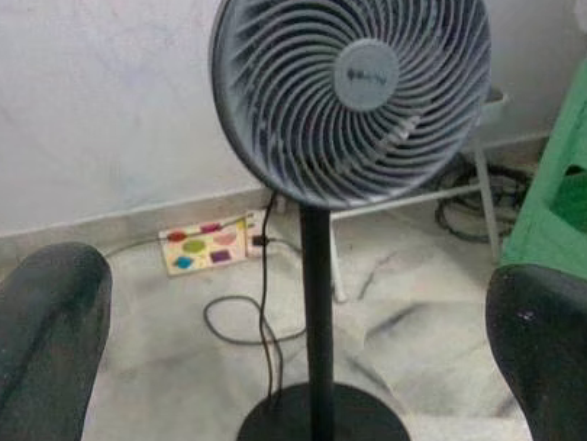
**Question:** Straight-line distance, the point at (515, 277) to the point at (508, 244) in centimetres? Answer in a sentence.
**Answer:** From the point at (515, 277) to the point at (508, 244) it is 122 centimeters.

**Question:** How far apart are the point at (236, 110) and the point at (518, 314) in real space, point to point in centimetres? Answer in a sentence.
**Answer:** A straight line from the point at (236, 110) to the point at (518, 314) would be 45 centimeters long.

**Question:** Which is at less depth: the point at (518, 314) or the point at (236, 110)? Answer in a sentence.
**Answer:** Of the point at (518, 314) and the point at (236, 110), the camera is closer to the point at (518, 314).

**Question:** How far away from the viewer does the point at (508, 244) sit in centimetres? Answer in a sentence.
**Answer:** The picture puts the point at (508, 244) at a depth of 124 centimeters.

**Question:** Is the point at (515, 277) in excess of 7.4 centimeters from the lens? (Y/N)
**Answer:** Y

